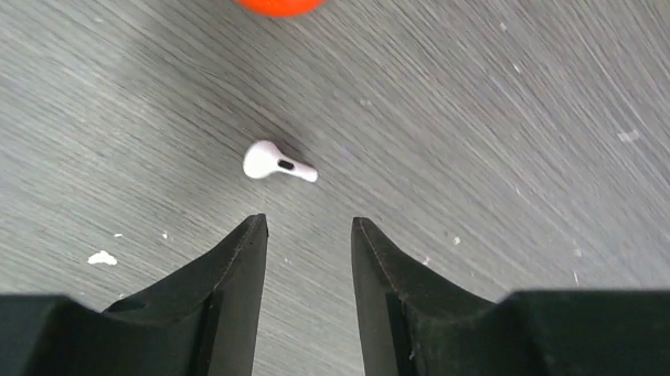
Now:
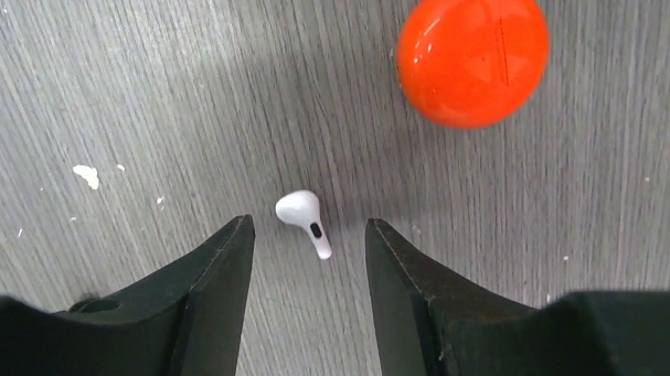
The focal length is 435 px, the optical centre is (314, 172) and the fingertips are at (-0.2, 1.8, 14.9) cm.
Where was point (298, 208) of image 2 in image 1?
[261, 159]
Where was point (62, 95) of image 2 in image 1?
[34, 220]
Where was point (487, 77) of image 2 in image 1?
out of view
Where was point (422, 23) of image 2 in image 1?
out of view
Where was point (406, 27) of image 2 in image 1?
out of view
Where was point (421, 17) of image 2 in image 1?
out of view
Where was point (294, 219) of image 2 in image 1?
[266, 170]
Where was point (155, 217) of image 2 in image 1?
[173, 249]
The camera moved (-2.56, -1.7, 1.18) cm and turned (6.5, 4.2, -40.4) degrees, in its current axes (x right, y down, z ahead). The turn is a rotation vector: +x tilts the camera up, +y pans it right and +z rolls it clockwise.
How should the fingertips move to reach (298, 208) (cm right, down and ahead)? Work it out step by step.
Same point in image 1: (261, 159)
Lens distortion: small
With the camera's turn undone = (261, 159) rotated by (-6.5, -4.2, 40.4) degrees = (236, 162)
Disparity in x = 236 − 298 = -62 px
Pixels from centre = 236 − 314 = -78 px
Depth = (focal length × move right − pixels from centre × move ahead) / disparity = (435 × (-2.56) − (-78) × 1.18) / (-62) = (-1113.6 − (-92.04)) / (-62) = -1021.56 / (-62) = 16.5 cm
Right of the camera = (x − centre x) × depth / focal length = (298 − 314) × 16.5 / 435 = -0.6 cm
Down from the camera = (y − centre y) × depth / focal length = (208 − 172) × 16.5 / 435 = 1.4 cm
From the fingertips = (right, down, depth) − fingertips = (-0.6, 1.4, 16.5) − (-0.2, 1.8, 14.9) = (-0.4, -0.4, 1.6) cm
Between the fingers? maybe
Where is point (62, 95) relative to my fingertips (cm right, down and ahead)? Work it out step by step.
Same point in image 1: (34, 220)
Lens distortion: small
With the camera's turn undone = (34, 220) rotated by (-6.5, -4.2, 40.4) degrees = (12, 56)
Disparity in x = 12 − 62 = -50 px
Pixels from centre = 12 − 314 = -302 px
Depth = (focal length × move right − pixels from centre × move ahead) / disparity = (435 × (-2.56) − (-302) × 1.18) / (-50) = (-1113.6 − (-356.36)) / (-50) = -757.24 / (-50) = 15.1 cm
Right of the camera = (x − centre x) × depth / focal length = (62 − 314) × 15.1 / 435 = -8.7 cm
Down from the camera = (y − centre y) × depth / focal length = (95 − 172) × 15.1 / 435 = -2.7 cm
From the fingertips = (right, down, depth) − fingertips = (-8.7, -2.7, 15.1) − (-0.2, 1.8, 14.9) = (-8.5, -4.5, 0.2) cm
Between the fingers? no
